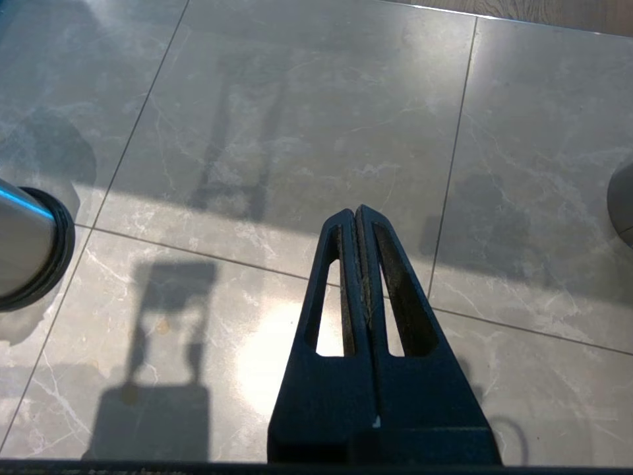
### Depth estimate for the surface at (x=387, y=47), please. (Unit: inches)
roughly 32.2 inches

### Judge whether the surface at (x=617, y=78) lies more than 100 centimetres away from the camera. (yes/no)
no

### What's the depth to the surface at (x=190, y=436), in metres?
roughly 0.629 metres

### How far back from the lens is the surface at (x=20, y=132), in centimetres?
roughly 80.9 centimetres

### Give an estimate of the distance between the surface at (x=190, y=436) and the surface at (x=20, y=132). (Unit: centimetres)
roughly 65.3 centimetres

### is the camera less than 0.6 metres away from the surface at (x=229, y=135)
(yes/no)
no

